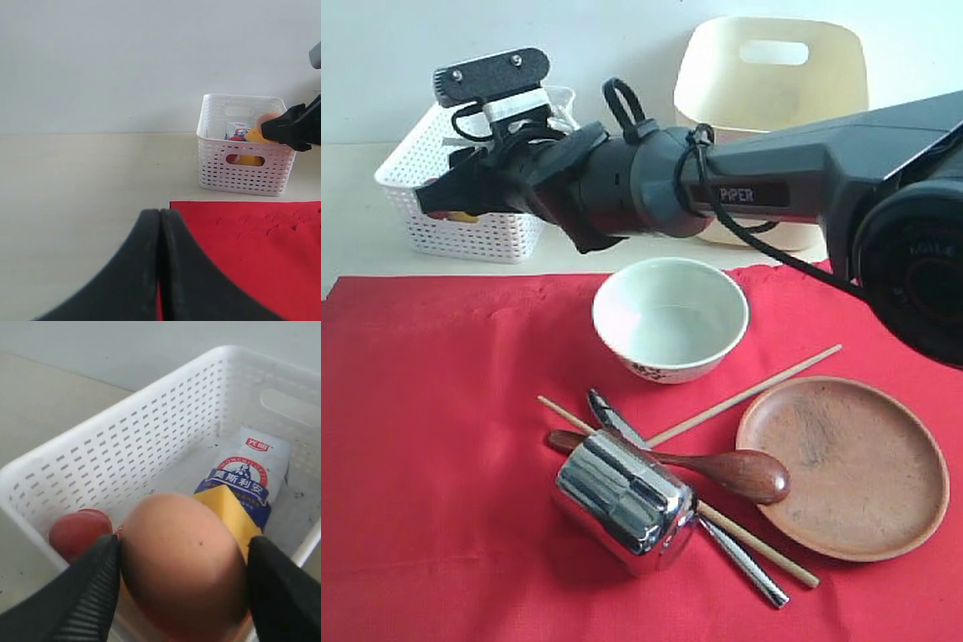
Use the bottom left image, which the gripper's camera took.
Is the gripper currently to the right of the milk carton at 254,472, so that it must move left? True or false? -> false
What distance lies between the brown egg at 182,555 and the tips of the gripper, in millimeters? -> 22 mm
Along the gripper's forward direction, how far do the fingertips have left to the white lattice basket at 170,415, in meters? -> 0.15 m
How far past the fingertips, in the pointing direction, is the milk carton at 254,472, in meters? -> 0.11 m
